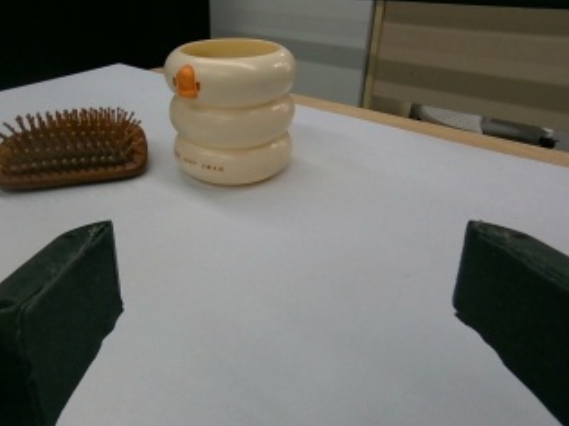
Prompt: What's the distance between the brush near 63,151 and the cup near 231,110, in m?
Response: 0.145 m

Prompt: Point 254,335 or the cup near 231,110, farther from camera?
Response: the cup near 231,110

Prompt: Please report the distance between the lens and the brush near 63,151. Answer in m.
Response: 0.304 m

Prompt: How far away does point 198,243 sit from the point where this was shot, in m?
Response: 0.257 m

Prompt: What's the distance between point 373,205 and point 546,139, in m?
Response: 1.913 m

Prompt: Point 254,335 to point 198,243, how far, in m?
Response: 0.084 m

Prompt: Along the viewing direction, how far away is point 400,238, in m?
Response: 0.270 m

